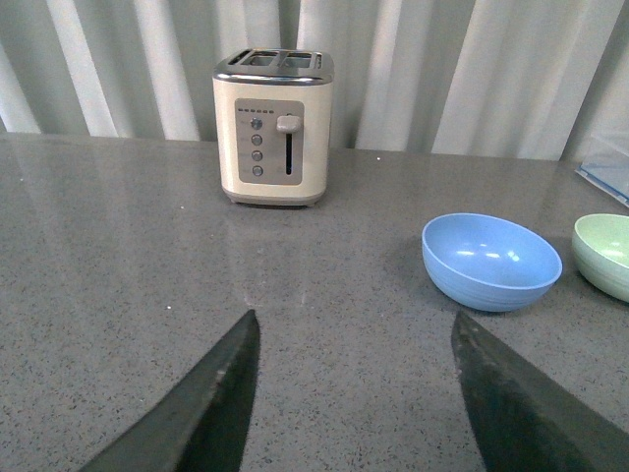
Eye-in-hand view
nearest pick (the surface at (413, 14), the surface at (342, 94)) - The surface at (413, 14)
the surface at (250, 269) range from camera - 17 inches
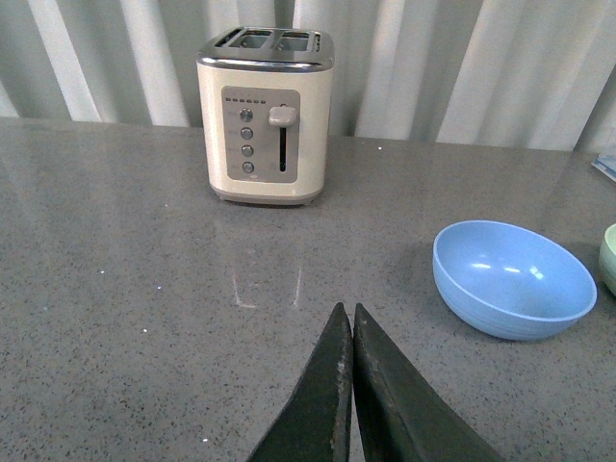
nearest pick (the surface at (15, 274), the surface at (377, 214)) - The surface at (15, 274)
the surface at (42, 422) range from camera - 10 inches
